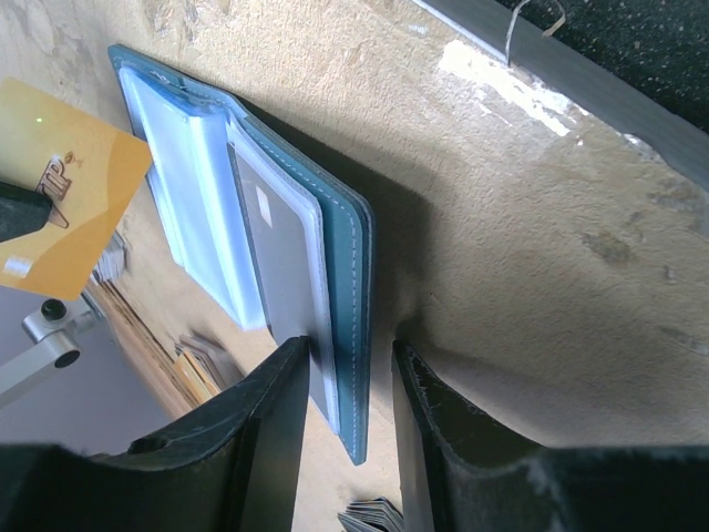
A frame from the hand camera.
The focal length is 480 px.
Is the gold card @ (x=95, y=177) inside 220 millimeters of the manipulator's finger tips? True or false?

True

